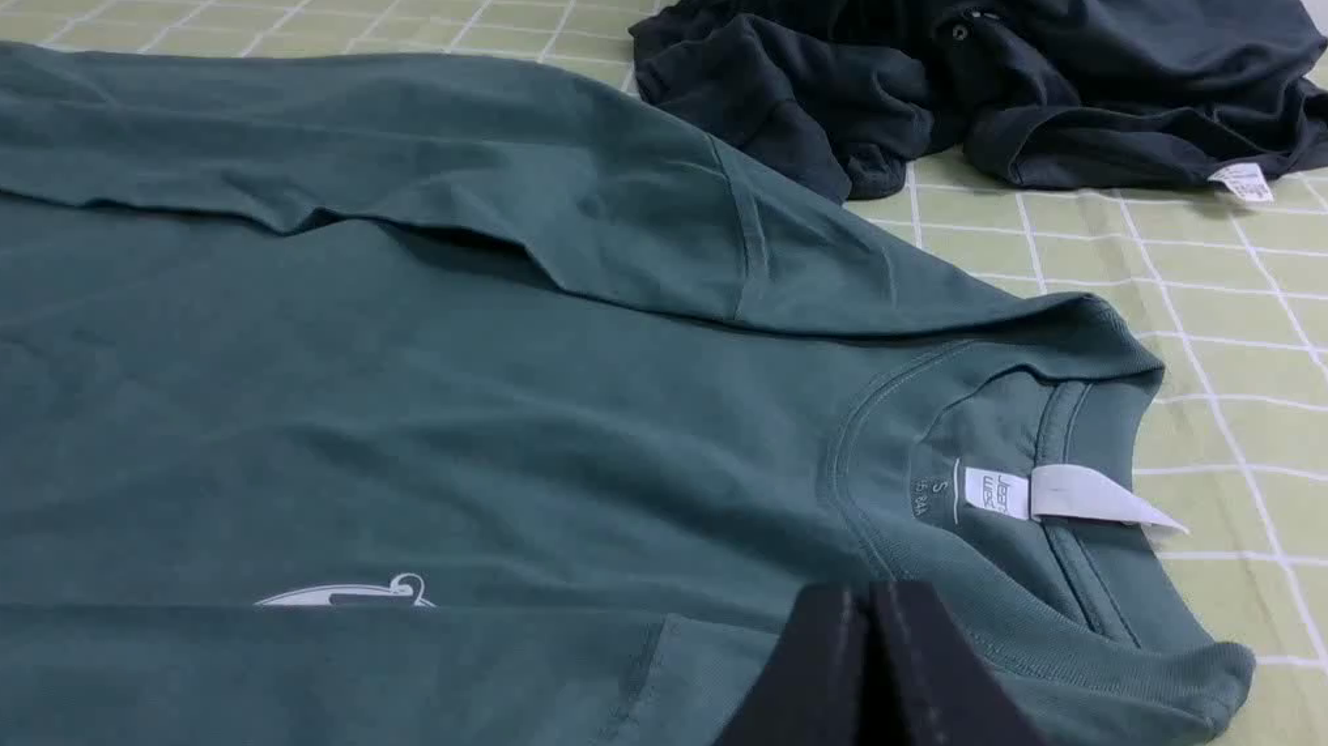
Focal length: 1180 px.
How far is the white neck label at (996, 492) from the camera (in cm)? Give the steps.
Physical size ≈ 2.1 cm
Edges: (960, 483), (1028, 500)
Apparent size = √((1028 - 960)² + (500 - 483)²) = 70 px
Depth = focal length · physical size / apparent size = 1180 · 2.1 / 70 = 35.4 cm
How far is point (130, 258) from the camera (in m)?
0.43
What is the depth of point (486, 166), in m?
0.46
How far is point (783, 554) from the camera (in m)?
0.33
